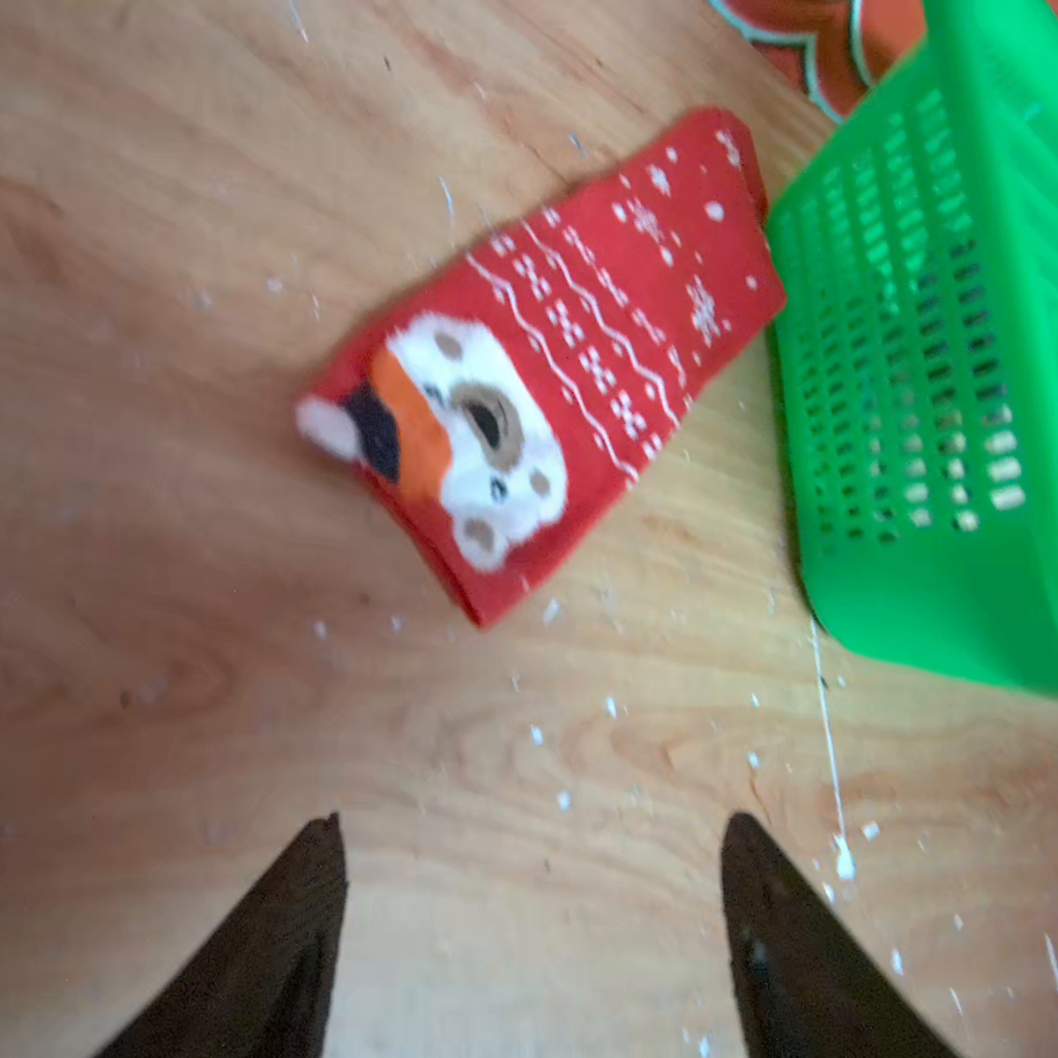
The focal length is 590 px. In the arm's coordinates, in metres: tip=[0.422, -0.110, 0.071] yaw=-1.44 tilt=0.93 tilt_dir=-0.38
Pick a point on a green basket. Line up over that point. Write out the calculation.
Green basket: at (1005, 339)
Going straight down, the gripper lands at: (402, 807)
Gap right in the picture: about 0.118 m
Gap up in the picture: about 0.105 m
Picture right, in the arm's axes = (cos(yaw), sin(yaw)) = (cos(-1.44), sin(-1.44)) = (0.130, -0.991)
Picture up, in the arm's axes = (-sin(yaw), cos(yaw)) = (0.991, 0.130)
Move = gap right * picture right + gap up * picture up = 0.118 * (0.130, -0.991) + 0.105 * (0.991, 0.130) = (0.119, -0.103) m
Target = tip + move = (0.422, -0.110) + (0.119, -0.103) = (0.541, -0.213) m
Distance to move = sqrt(0.119^2 + (-0.103)^2) = 0.157 m
Lined up to begin with (within 0.02 m)? 0.157 >= 0.02, so no
